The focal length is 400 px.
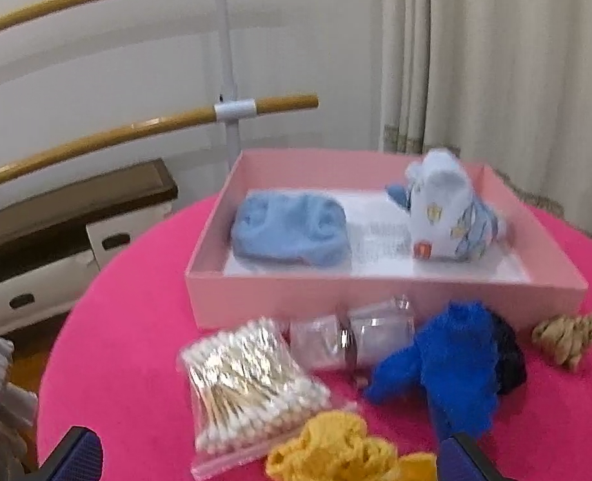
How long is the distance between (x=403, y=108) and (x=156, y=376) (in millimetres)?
1616

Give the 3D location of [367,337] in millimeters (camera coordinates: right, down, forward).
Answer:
(51, 68, 284)

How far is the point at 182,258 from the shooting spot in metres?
0.419

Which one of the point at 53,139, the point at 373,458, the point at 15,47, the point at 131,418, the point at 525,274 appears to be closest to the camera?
the point at 373,458

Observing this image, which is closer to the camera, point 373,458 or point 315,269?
point 373,458

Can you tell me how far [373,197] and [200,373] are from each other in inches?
13.51

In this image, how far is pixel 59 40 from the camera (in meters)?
1.204

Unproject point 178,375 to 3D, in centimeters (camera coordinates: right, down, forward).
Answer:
(-8.9, 10.1, 28.8)

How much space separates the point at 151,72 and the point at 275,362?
58.75 inches

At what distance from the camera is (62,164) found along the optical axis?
56.12 inches

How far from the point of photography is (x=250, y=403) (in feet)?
0.790

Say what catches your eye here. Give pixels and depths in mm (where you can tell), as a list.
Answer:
- light blue cloth (289, 234): 400 mm
- pink box (385, 293): 303 mm
- small clear bag (349, 335)
- tan scrunchie (567, 337): 264 mm

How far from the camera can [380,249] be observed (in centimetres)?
42.8

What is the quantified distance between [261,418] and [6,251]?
1332mm

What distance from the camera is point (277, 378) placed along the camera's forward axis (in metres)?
0.257

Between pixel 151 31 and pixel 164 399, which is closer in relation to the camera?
pixel 164 399

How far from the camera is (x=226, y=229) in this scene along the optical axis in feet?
1.383

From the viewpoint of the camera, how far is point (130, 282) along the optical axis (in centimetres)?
38.7
